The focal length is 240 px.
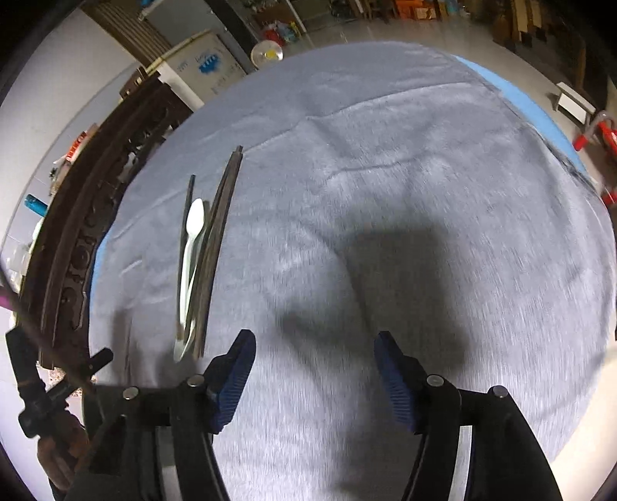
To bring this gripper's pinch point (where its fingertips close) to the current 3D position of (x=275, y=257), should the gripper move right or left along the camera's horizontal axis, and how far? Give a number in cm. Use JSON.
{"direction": "left", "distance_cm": 3.1}

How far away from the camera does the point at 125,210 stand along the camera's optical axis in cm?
41.3

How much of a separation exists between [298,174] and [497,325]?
0.686ft

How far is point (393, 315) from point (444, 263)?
4.8 centimetres

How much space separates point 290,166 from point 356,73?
0.210m

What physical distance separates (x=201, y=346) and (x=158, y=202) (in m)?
0.283

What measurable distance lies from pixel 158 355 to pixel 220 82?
2152 mm

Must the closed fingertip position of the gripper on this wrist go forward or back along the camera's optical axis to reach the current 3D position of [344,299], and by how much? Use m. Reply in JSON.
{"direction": "forward", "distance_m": 0.029}

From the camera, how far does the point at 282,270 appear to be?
18.5cm

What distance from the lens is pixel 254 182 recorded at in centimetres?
23.7

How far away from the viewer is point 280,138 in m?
0.250

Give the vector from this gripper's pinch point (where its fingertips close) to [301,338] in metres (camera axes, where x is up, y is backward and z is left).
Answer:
(-0.010, -0.031, 0.008)

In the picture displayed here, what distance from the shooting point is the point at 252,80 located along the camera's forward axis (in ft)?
1.299

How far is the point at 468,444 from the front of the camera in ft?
0.299

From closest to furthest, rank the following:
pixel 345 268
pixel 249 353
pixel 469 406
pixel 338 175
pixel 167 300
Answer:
pixel 469 406
pixel 249 353
pixel 345 268
pixel 338 175
pixel 167 300

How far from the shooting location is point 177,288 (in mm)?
230

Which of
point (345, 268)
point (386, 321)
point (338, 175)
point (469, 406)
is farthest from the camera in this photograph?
point (338, 175)

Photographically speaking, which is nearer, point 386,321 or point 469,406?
point 469,406

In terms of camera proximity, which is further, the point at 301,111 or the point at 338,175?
the point at 301,111

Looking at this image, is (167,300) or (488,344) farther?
(167,300)

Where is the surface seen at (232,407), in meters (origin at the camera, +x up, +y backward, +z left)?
(-0.053, -0.077, 0.031)

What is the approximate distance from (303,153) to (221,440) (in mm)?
284

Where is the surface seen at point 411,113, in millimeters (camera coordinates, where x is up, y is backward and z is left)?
(163, -190, -103)

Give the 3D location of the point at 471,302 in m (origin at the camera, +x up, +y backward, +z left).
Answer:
(-0.020, -0.124, -0.100)

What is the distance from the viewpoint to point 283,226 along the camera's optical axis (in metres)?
0.199

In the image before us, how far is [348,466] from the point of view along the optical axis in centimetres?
11.6

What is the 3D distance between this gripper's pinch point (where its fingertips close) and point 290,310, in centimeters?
4.6
